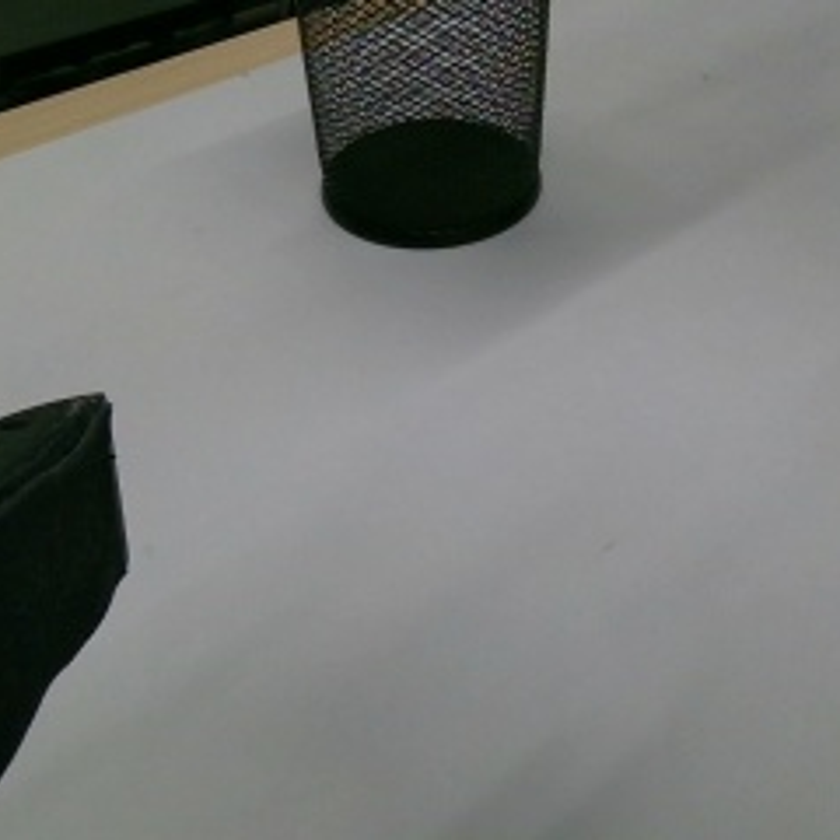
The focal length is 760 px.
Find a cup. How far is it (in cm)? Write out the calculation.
Location: (425, 113)
Opposite edges: (316, 124), (540, 124)
Size in pixels = 540 - 316 = 224 px
Actual size ≈ 7.5 cm
Distance from the camera = focal length · actual size / size in pixels = 760 · 7.5 / 224 = 25.4 cm
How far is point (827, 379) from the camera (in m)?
0.217
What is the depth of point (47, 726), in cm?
15.8
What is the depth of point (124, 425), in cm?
21.6
